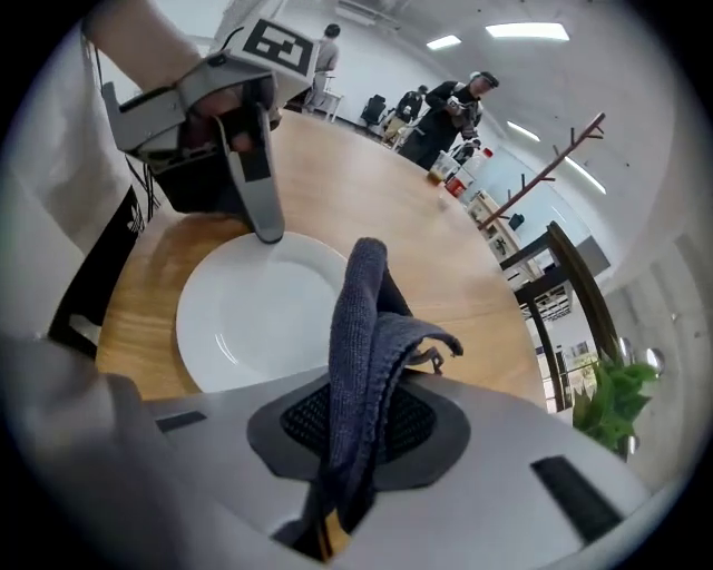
the cloth z-depth: 7.8 centimeters
the plate at x=262, y=317–the point at x=291, y=306 distance: 2.4 centimeters
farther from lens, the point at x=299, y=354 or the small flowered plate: Not visible
